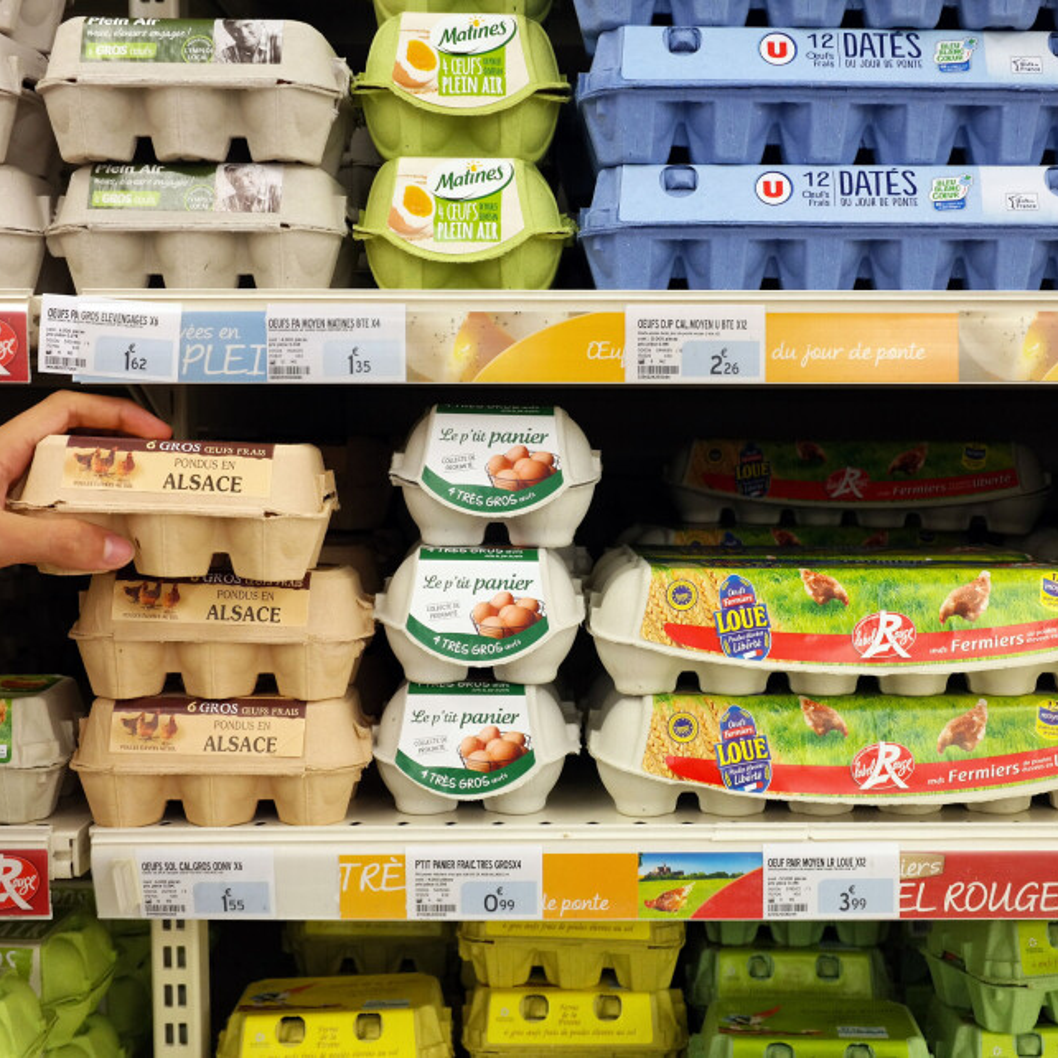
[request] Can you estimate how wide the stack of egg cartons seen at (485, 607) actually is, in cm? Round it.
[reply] Around 11cm, I'd say.
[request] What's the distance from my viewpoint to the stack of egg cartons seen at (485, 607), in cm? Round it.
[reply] I'd say 79cm.
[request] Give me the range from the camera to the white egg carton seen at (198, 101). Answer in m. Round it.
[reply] Approximately 0.80m.
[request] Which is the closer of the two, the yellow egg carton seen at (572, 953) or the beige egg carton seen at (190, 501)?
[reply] The beige egg carton.
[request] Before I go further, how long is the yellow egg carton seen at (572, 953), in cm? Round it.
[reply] Maybe 13cm.
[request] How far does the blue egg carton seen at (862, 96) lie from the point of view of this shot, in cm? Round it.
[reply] 80cm, roughly.
